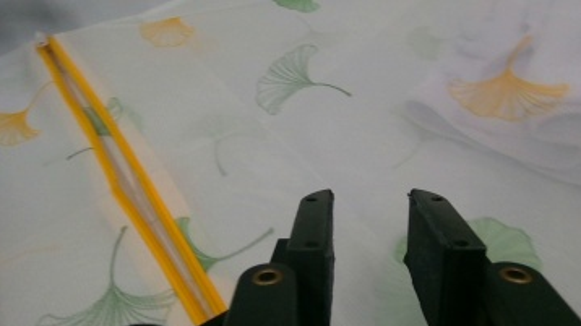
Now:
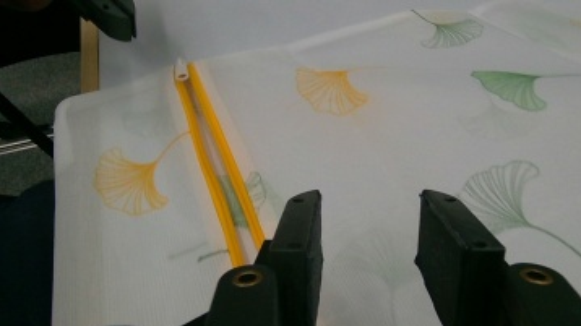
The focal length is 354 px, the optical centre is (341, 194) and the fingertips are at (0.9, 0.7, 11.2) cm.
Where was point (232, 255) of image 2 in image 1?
[97, 152]
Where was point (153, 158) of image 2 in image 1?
[24, 107]
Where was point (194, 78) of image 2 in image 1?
[55, 47]
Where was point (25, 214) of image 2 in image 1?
out of view
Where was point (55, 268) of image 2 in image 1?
out of view
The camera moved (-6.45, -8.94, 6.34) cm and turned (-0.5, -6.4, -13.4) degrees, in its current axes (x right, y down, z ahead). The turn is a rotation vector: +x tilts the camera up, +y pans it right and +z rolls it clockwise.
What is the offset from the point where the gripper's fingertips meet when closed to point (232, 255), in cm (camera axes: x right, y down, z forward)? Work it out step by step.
Same point in image 1: (97, 152)
Lens distortion: small
With the camera's turn undone = (97, 152) rotated by (0.5, 6.4, 13.4) degrees = (166, 104)
Disparity in y = 104 - 255 = -151 px
Pixels from centre = 104 - 194 = -90 px
Depth = (focal length × move down - pixels from centre × move ahead) / disparity = (354 × (-8.94) - (-90) × 6.34) / (-151) = (-3164.76 - (-570.6)) / (-151) = -2594.16 / (-151) = 17.2 cm
Right of the camera = (x - centre x) × depth / focal length = (232 - 341) × 17.2 / 354 = -5.3 cm
Down from the camera = (y - centre y) × depth / focal length = (255 - 194) × 17.2 / 354 = 3.0 cm
From the fingertips = (right, down, depth) - fingertips = (-5.3, 3.0, 17.2) - (0.9, 0.7, 11.2) = (-6.2, 2.3, 6.0) cm
Is that point where the fingertips would close? no
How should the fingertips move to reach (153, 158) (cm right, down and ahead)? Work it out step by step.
Same point in image 1: (24, 107)
Lens distortion: small
With the camera's turn undone = (24, 107) rotated by (0.5, 6.4, 13.4) degrees = (114, 50)
Disparity in y = 50 - 158 = -108 px
Pixels from centre = 50 - 194 = -144 px
Depth = (focal length × move down - pixels from centre × move ahead) / disparity = (354 × (-8.94) - (-144) × 6.34) / (-108) = (-3164.76 - (-912.96)) / (-108) = -2251.8 / (-108) = 20.9 cm
Right of the camera ≈ -11.3 cm
Down from the camera ≈ -2.1 cm
From the fingertips = (right, down, depth) - fingertips = (-11.3, -2.1, 20.9) - (0.9, 0.7, 11.2) = (-12.2, -2.8, 9.7) cm
Is that point where the fingertips would close? no
